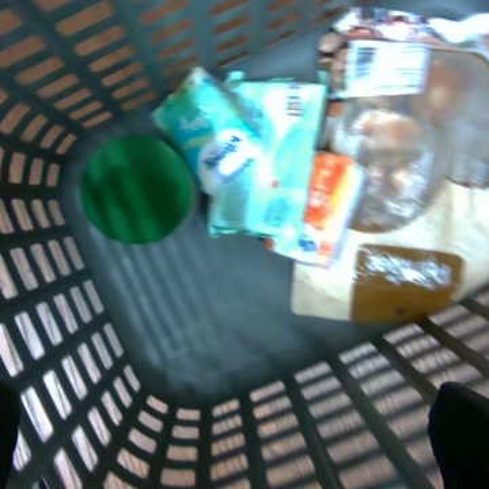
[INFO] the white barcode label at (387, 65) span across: 3.6 cm
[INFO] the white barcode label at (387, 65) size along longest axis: 5.2 cm
